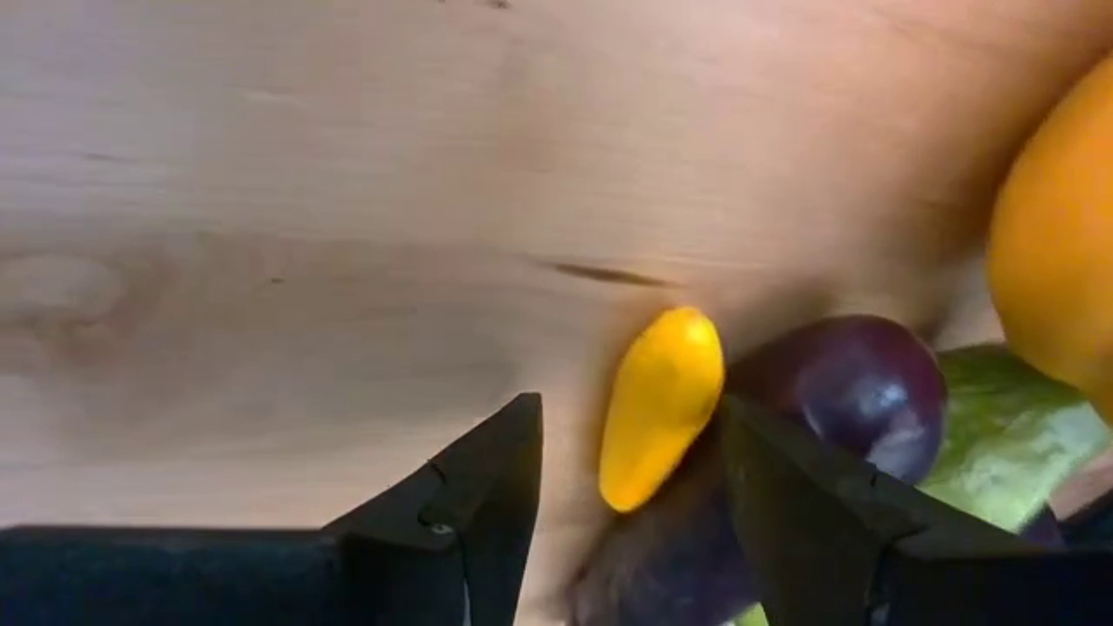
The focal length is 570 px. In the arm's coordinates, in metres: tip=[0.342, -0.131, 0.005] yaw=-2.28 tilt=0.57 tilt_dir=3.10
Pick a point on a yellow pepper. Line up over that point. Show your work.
Yellow pepper: at (666, 390)
Spot straight below the gripper: (581, 361)
Gap right in the picture ≈ 0.013 m
Gap up in the picture ≈ 0.000 m
Picture right, in the arm's axes = (cos(yaw), sin(yaw)) = (cos(-2.28), sin(-2.28)) = (-0.651, -0.759)
Picture up, in the arm's axes = (-sin(yaw), cos(yaw)) = (0.759, -0.651)
Move = gap right · picture right + gap up · picture up = 0.013 · (-0.651, -0.759) + 0.000 · (0.759, -0.651) = (-0.008, -0.010) m
Target = tip + move = (0.342, -0.131) + (-0.008, -0.010) = (0.334, -0.141) m
Distance to move = √((-0.008)² + (-0.010)²) = 0.013 m
Already lined up (within 0.02 m)? 0.013 < 0.02, so yes
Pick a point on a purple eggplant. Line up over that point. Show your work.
Purple eggplant: at (847, 376)
Spot straight below the gripper: (581, 361)
Gap right in the picture ≈ 0.048 m
Gap up in the picture ≈ 0.002 m
Picture right, in the arm's axes = (cos(yaw), sin(yaw)) = (cos(-2.28), sin(-2.28)) = (-0.651, -0.759)
Picture up, in the arm's axes = (-sin(yaw), cos(yaw)) = (0.759, -0.651)
Move = gap right · picture right + gap up · picture up = 0.048 · (-0.651, -0.759) + 0.002 · (0.759, -0.651) = (-0.030, -0.038) m
Target = tip + move = (0.342, -0.131) + (-0.030, -0.038) = (0.312, -0.169) m
Distance to move = √((-0.030)² + (-0.038)²) = 0.048 m
Already lined up (within 0.02 m)? 0.048 ≥ 0.02, so no
